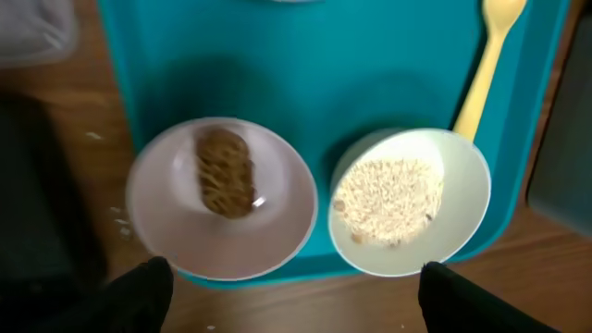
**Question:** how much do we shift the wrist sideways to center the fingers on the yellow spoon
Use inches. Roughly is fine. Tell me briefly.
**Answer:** Best guess: 6 in to the right.

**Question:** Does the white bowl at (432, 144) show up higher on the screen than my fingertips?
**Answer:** Yes.

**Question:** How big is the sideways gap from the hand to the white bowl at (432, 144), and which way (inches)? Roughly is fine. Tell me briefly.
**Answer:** 4 in to the right or so.

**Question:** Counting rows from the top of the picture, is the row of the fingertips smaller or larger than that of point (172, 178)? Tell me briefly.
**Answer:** The row number is larger for the fingertips.

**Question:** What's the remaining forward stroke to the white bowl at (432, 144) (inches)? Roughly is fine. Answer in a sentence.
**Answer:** That'd be 5 in.

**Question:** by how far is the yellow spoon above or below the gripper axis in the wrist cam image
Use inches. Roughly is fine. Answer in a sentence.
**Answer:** Moving 3 in up aligns it.

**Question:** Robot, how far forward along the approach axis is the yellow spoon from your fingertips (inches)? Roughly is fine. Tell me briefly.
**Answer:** Approx. 6 in.

